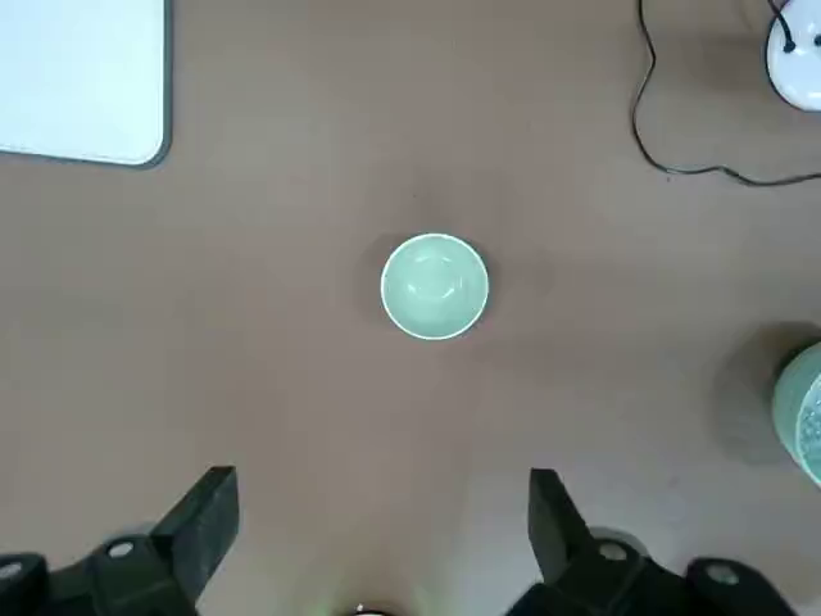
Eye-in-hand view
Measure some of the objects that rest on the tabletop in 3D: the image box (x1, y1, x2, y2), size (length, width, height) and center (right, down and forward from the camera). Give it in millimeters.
1. light green bowl: [381, 234, 489, 340]; [118, 118, 42]; [28, -26, 591] mm

